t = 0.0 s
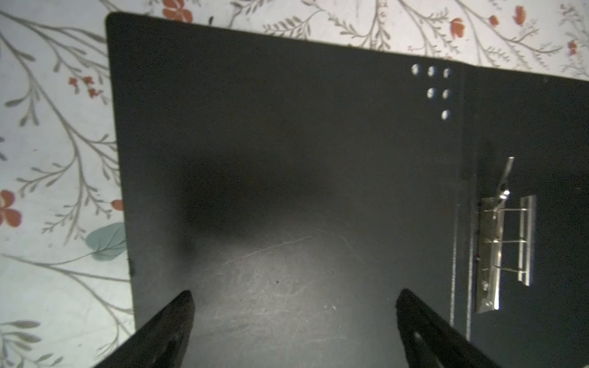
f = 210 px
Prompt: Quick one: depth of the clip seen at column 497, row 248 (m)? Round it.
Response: 0.19 m

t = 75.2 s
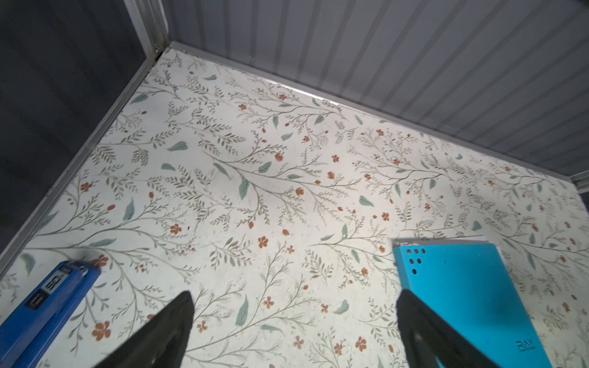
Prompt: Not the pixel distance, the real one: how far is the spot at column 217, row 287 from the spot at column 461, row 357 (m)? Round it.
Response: 0.29 m

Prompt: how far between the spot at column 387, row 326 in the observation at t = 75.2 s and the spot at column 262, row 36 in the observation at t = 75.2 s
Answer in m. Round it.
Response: 0.55 m

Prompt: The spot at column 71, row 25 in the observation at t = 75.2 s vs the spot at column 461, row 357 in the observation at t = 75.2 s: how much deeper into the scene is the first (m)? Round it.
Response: 0.24 m

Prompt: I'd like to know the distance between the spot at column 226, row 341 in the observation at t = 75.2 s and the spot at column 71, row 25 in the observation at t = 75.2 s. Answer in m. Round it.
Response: 0.47 m

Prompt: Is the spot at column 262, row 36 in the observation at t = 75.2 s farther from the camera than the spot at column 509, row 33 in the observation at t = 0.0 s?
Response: yes

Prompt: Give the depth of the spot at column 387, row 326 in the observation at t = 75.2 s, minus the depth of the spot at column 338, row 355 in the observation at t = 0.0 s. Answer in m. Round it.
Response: 0.16 m

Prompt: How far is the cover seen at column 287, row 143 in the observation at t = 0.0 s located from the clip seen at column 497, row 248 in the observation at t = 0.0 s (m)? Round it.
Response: 0.21 m

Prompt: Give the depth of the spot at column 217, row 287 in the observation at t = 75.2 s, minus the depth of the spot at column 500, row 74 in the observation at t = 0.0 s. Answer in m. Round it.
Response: 0.10 m

